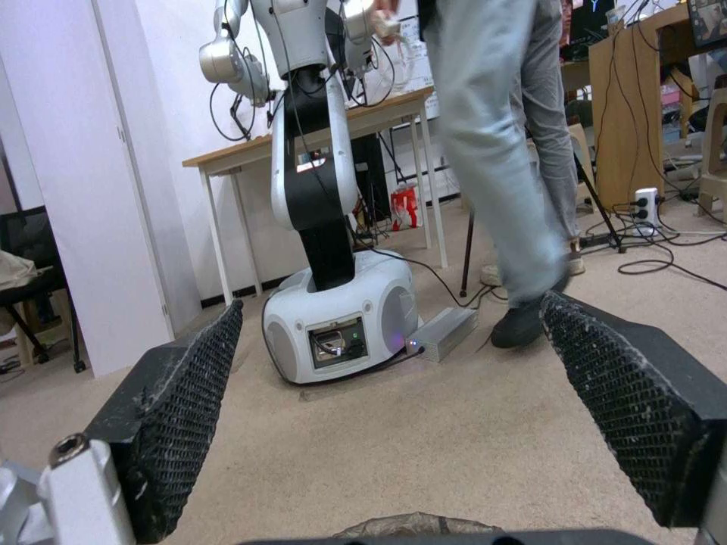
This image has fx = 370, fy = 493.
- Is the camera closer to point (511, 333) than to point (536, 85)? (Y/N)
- Y
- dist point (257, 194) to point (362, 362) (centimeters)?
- I get 127.6 cm.
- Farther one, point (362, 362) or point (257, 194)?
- I think point (257, 194).
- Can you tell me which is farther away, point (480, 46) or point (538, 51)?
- The farther one is point (538, 51).
